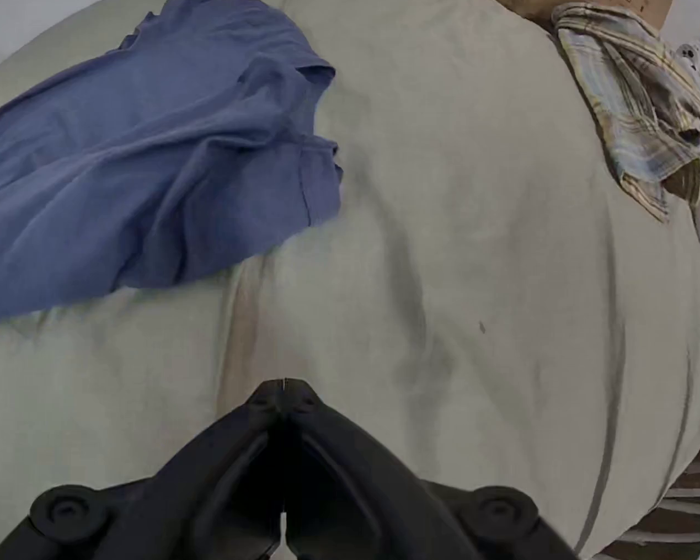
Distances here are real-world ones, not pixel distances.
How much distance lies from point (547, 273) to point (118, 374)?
25.2 cm

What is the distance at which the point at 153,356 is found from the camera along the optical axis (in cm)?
13.8

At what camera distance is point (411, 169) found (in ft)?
0.62

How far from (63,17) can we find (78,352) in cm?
105.7

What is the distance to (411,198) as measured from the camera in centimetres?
18.2

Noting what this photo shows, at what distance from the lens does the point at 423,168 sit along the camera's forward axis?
19.2cm

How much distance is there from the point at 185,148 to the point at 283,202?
7.4cm

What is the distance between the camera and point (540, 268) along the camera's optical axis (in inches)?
6.73

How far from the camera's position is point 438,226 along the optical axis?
0.18m

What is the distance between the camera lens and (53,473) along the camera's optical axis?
0.10 meters

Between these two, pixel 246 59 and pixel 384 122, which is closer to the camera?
pixel 384 122

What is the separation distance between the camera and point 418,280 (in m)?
0.16

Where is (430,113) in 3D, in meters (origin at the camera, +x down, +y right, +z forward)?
(-0.124, 0.066, 0.214)

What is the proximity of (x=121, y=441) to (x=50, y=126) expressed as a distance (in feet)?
1.08

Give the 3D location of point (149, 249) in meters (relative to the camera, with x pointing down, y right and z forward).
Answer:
(-0.016, -0.111, 0.149)

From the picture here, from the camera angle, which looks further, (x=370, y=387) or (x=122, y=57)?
(x=122, y=57)

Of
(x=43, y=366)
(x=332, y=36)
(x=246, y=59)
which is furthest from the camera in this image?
(x=332, y=36)

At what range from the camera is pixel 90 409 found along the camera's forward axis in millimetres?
124

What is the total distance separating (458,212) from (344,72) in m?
0.16

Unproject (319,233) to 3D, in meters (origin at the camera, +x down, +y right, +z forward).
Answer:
(-0.025, -0.016, 0.167)

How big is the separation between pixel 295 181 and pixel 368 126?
74mm

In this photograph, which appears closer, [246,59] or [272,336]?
[272,336]

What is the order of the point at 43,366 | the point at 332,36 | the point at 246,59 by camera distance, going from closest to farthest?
1. the point at 43,366
2. the point at 246,59
3. the point at 332,36
